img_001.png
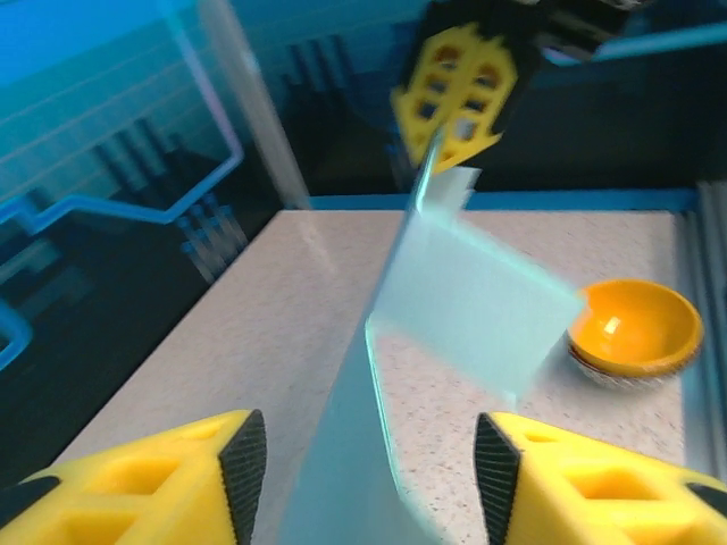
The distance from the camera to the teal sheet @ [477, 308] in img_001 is 106 millimeters.
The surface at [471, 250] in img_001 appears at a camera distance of 104 millimeters.
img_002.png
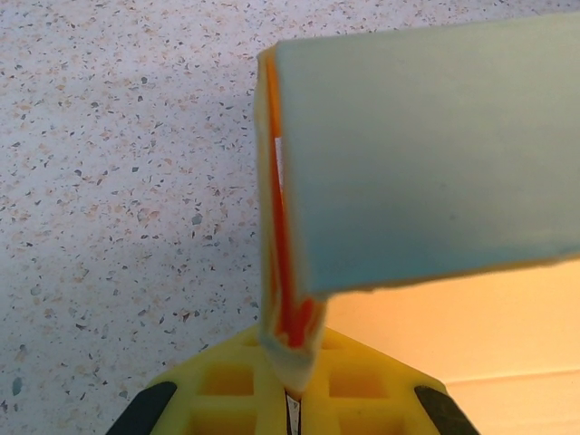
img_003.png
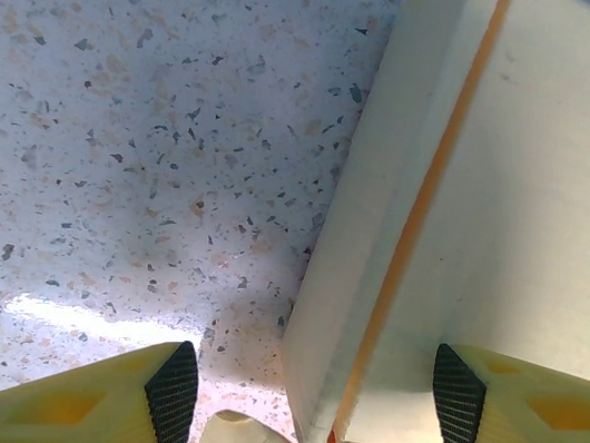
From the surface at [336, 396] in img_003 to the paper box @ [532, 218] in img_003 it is 58 millimeters.
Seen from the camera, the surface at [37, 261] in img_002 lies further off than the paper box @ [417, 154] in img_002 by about 98 millimeters.
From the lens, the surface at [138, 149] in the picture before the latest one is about 162 millimeters away.
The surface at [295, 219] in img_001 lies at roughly 909 millimeters from the camera.
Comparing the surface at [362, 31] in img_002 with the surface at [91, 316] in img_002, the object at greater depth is the surface at [362, 31] in img_002.
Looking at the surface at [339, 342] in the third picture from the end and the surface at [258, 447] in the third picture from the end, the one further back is the surface at [339, 342] in the third picture from the end.
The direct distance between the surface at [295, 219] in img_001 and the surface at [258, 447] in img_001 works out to 841 millimeters.
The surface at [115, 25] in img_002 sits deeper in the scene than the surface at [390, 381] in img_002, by 130 millimeters.
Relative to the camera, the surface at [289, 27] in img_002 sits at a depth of 192 millimeters.
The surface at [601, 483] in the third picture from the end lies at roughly 70 millimeters from the camera.
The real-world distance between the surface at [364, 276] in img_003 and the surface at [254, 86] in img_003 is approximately 55 millimeters.
